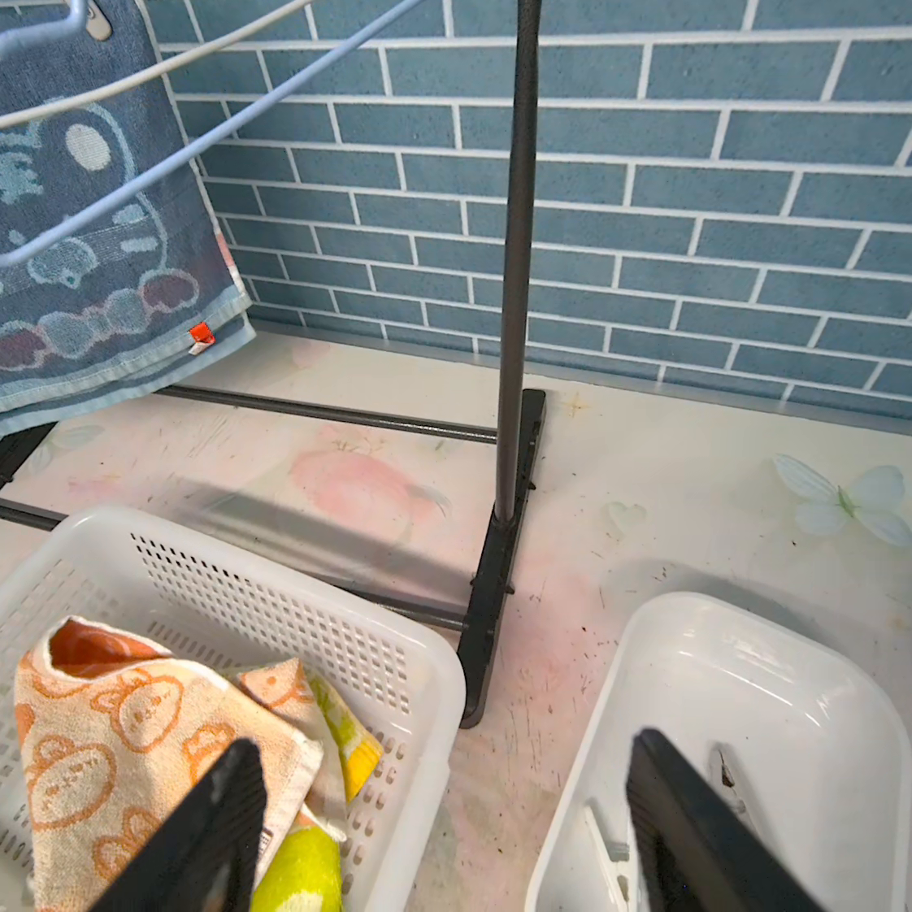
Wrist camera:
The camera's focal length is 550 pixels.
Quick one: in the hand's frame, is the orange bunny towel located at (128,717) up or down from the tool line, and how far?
224 millimetres down
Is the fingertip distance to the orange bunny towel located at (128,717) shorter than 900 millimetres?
Yes
